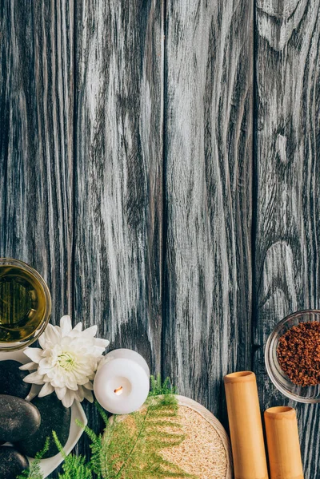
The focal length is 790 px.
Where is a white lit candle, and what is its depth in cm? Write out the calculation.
Pixel: (122, 382)
Opposite edges: (117, 413), (127, 349)
Size in the image = √((127 − 117)² + (413 − 349)²) = 65 px
True size ≈ 5.9 cm
Depth = focal length × true size / size in the image = 790 × 5.9 / 65 = 71.7 cm
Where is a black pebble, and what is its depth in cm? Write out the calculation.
Pixel: (47, 425)
Opposite edges: (34, 457), (59, 400)
Size in the image = √((59 − 34)² + (457 − 400)²) = 62 px
True size ≈ 5.7 cm
Depth = focal length × true size / size in the image = 790 × 5.7 / 62 = 72.6 cm
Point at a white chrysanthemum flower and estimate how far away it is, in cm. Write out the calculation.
Pixel: (66, 361)
Opposite edges: (50, 393), (81, 323)
Size in the image = √((81 − 50)² + (393 − 323)²) = 77 px
True size ≈ 7.0 cm
Depth = focal length × true size / size in the image = 790 × 7.0 / 77 = 71.8 cm
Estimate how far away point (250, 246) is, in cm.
76.0
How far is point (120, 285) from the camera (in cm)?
75.2
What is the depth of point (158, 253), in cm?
75.4
